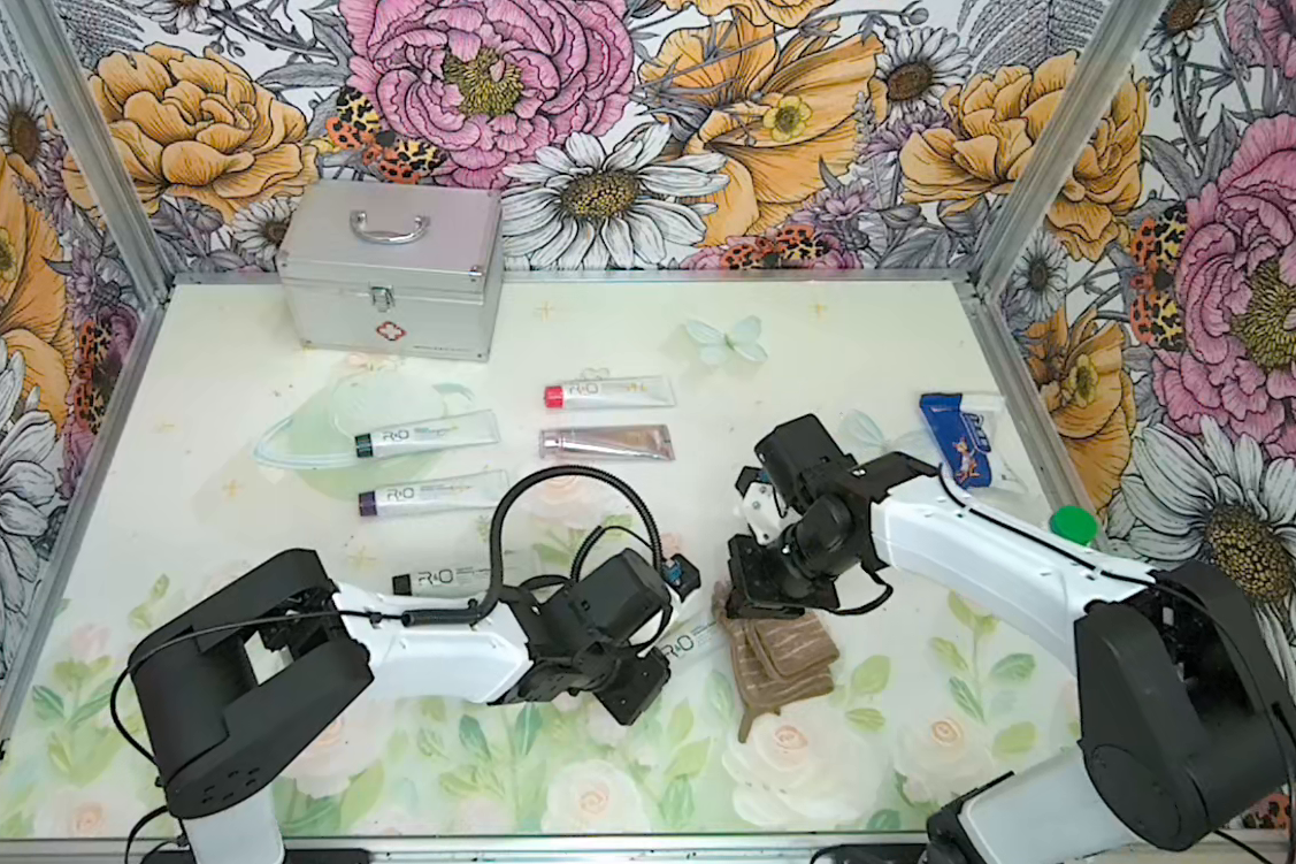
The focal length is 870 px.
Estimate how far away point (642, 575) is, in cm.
71.2
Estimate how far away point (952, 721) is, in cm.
85.1
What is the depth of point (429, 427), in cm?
106.1
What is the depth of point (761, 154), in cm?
112.1
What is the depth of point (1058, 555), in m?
0.527
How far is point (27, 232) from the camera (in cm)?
96.5
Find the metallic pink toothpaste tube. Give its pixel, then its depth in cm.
(643, 441), 105.6 cm
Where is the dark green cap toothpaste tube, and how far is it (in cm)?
(451, 430), 105.7 cm
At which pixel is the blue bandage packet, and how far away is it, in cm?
(963, 436), 102.7 cm
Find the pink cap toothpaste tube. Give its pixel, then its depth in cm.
(623, 392), 109.2 cm
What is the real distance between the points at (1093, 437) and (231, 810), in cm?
102.7
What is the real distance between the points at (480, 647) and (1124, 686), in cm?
36.9
